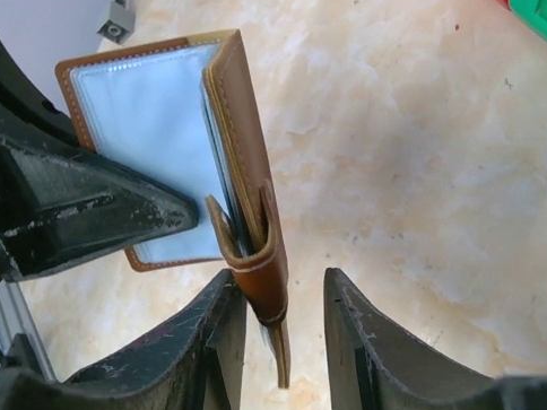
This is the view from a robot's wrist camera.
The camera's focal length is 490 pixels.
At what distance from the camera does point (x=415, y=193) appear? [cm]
23.9
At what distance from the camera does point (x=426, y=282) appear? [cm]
22.2
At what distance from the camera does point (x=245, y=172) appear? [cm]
12.6
